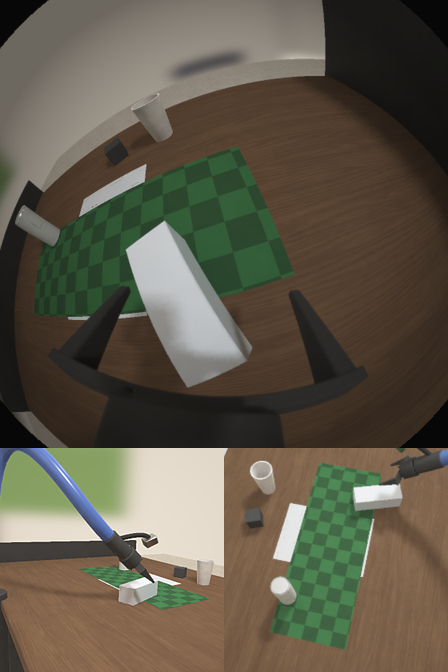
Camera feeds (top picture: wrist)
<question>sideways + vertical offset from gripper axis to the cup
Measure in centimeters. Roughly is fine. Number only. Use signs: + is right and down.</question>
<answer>-14, -18</answer>
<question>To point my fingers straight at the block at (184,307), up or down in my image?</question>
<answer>down</answer>
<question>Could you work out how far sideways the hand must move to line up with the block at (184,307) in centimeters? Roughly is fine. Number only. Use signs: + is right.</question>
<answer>-2</answer>
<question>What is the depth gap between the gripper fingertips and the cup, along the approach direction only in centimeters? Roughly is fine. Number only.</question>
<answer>29</answer>
